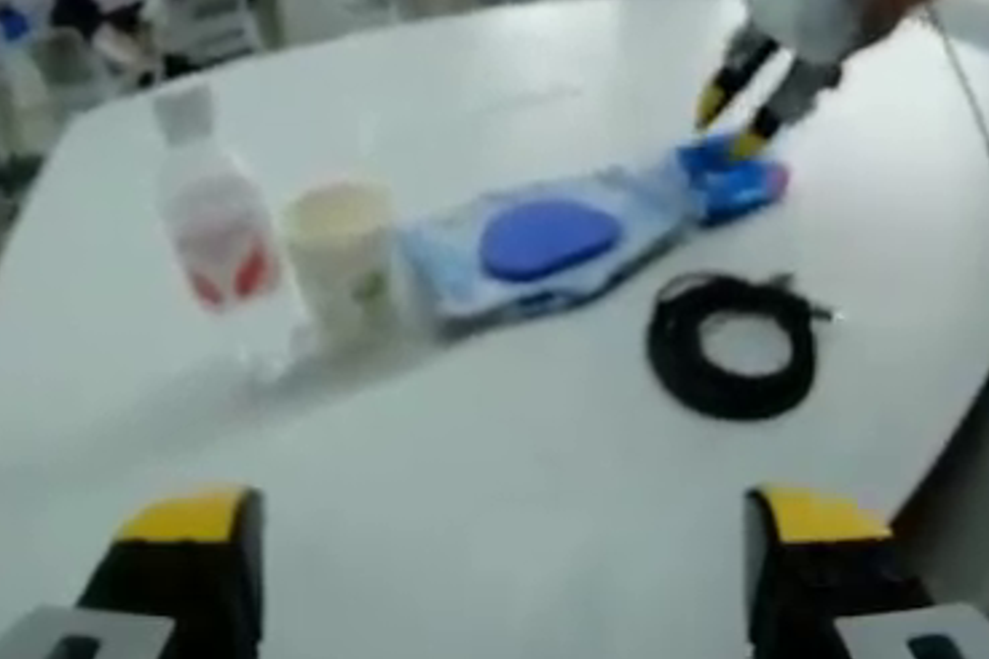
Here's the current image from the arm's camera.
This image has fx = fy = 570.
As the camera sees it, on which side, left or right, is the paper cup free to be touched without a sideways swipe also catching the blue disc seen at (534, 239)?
left
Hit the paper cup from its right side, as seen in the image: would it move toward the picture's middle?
no
